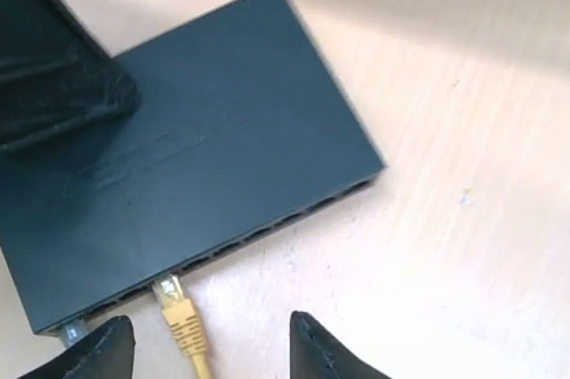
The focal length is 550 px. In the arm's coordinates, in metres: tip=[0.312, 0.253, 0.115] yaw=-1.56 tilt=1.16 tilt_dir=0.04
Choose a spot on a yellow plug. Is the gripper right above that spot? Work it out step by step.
Yellow plug: pixel (181, 320)
Going straight down, the gripper lands at: (232, 359)
Offset right in the image ≈ -0.020 m
Offset up in the image ≈ 0.015 m
Image right, in the arm's axes = (cos(yaw), sin(yaw)) = (cos(-1.56), sin(-1.56)) = (0.011, -1.000)
Image up, in the arm's axes = (-sin(yaw), cos(yaw)) = (1.000, 0.011)
Move = offset right × image right + offset up × image up = -0.020 × (0.011, -1.000) + 0.015 × (1.000, 0.011) = (0.015, 0.020) m
New position = tip + move = (0.312, 0.253) + (0.015, 0.020) = (0.327, 0.273) m
Length of the move = √(0.015² + 0.020²) = 0.025 m
Lined up (within 0.02 m)? 0.025 ≥ 0.02, so no
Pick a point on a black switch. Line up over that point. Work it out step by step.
Black switch: pixel (201, 146)
Going straight down, the gripper lands at: (232, 359)
Offset right in the image ≈ -0.009 m
Offset up in the image ≈ 0.084 m
Image right, in the arm's axes = (cos(yaw), sin(yaw)) = (cos(-1.56), sin(-1.56)) = (0.011, -1.000)
Image up, in the arm's axes = (-sin(yaw), cos(yaw)) = (1.000, 0.011)
Move = offset right × image right + offset up × image up = -0.009 × (0.011, -1.000) + 0.084 × (1.000, 0.011) = (0.084, 0.010) m
New position = tip + move = (0.312, 0.253) + (0.084, 0.010) = (0.396, 0.263) m
Length of the move = √(0.084² + 0.010²) = 0.085 m
Already lined up (within 0.02 m)? 0.085 ≥ 0.02, so no
